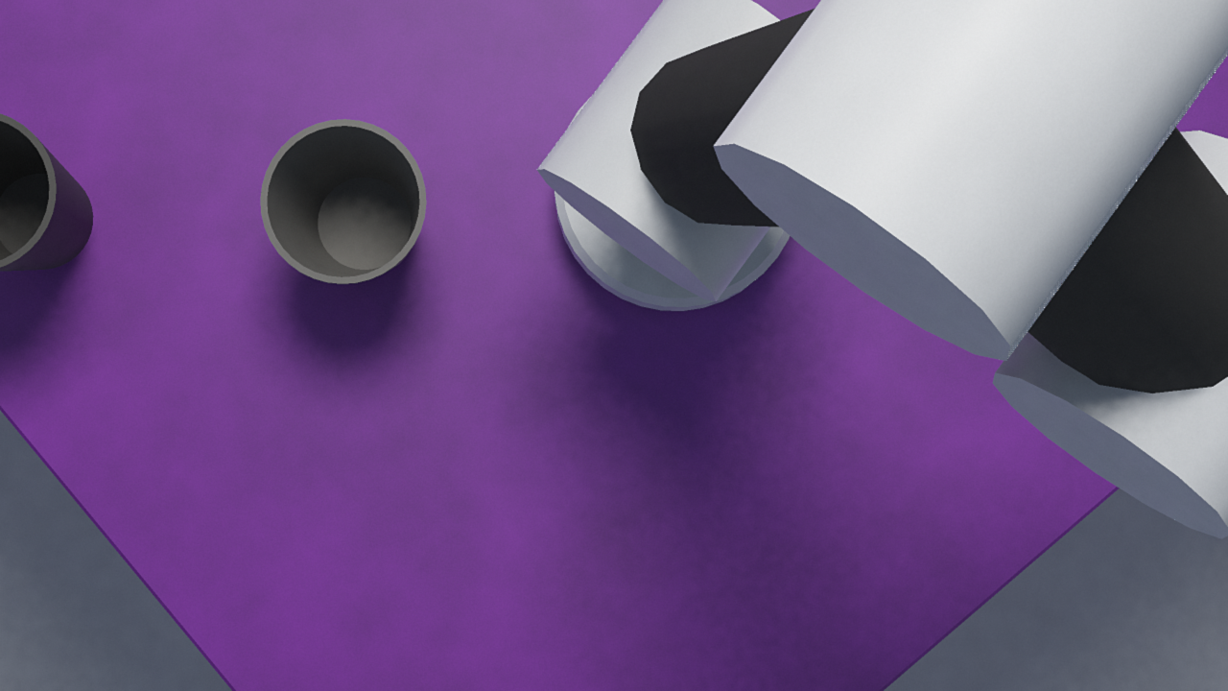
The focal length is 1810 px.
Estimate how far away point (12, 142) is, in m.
0.84
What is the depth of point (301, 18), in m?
0.92
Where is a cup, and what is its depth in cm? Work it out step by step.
Pixel: (343, 202)
Edge pixels: (306, 275), (380, 128)
Size in the image = sqrt((380 - 306)^2 + (275 - 128)^2) = 165 px
True size: about 7.5 cm
Distance = focal length * true size / size in the image = 1810 * 7.5 / 165 = 82.3 cm
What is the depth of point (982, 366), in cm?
91.5
